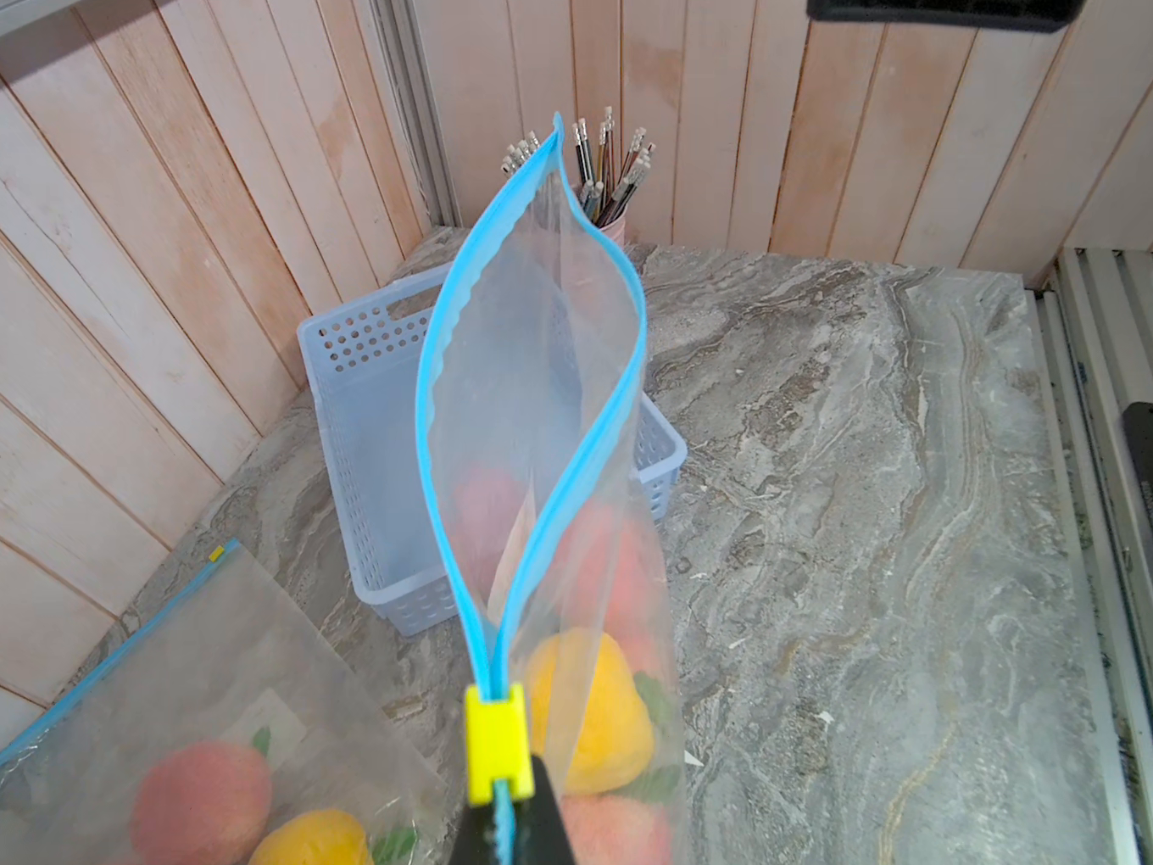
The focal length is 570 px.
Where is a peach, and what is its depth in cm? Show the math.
Pixel: (198, 816)
Edge pixels: (133, 810), (268, 810)
Size in the image = 268 - 133 = 135 px
Actual size ≈ 7.8 cm
Distance from the camera = focal length · actual size / size in the image = 570 · 7.8 / 135 = 32.9 cm
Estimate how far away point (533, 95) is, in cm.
66.5
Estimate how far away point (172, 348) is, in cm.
50.1
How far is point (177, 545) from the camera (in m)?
0.54
